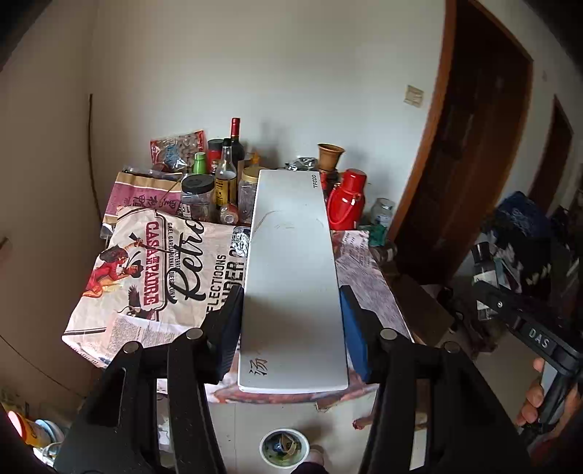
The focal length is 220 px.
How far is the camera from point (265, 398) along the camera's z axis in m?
0.362

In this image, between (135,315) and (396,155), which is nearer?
(135,315)

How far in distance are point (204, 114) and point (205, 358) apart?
2.804ft

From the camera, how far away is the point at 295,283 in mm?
115

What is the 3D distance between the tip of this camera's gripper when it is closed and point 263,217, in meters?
0.051

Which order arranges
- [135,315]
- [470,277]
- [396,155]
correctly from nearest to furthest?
[135,315] → [396,155] → [470,277]

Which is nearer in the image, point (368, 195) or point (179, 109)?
point (179, 109)

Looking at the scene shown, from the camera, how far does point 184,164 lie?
0.762 metres

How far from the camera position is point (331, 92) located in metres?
0.703

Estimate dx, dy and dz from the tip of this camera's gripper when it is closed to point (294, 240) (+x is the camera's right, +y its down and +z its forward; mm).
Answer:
(2, -31, 1)

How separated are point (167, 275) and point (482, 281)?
1.839 ft

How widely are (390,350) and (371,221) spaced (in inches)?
40.41

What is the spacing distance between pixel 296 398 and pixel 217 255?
382 millimetres

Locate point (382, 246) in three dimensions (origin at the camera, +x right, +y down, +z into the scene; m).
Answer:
(0.393, 0.053, 0.924)

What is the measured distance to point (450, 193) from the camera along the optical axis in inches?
55.55

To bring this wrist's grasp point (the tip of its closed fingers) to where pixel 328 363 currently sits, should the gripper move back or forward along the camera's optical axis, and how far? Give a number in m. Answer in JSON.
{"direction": "back", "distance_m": 0.041}

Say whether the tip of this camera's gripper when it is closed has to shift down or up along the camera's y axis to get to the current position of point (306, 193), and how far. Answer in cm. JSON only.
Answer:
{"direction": "up", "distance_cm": 6.4}

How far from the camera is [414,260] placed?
184.7 centimetres

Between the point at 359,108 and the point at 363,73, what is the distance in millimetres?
150

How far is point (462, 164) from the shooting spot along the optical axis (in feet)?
4.114

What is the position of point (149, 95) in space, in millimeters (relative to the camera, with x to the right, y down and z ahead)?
(-546, -531, 607)

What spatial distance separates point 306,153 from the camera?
85.2 cm

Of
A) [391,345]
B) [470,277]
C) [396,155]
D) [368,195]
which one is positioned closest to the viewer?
[391,345]

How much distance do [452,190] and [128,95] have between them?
2065 mm

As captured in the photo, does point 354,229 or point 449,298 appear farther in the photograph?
point 449,298

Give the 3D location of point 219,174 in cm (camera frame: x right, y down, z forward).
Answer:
(-21.6, -18.0, 63.2)

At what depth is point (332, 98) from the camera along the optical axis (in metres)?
0.720
